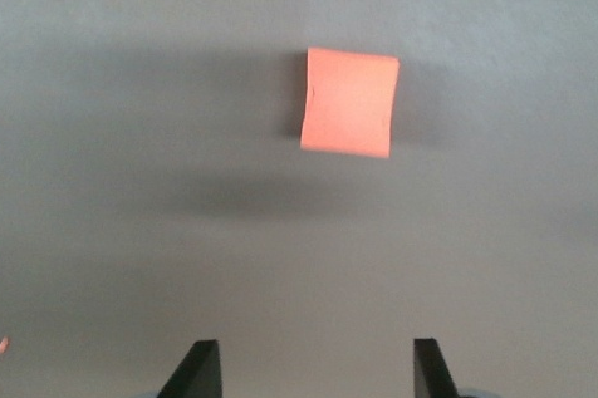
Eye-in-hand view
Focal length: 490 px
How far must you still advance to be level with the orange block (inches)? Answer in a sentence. Measured along the approach axis, the fingertips are short of the orange block by 6.8 inches.
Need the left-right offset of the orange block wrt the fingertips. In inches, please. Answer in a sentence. For the fingers to line up with the orange block, the hand should shift 0.5 inches right.
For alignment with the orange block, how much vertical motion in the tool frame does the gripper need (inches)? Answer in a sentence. In the wrist camera image, the vertical offset of the orange block from the gripper's pointing line is 4.1 inches up.
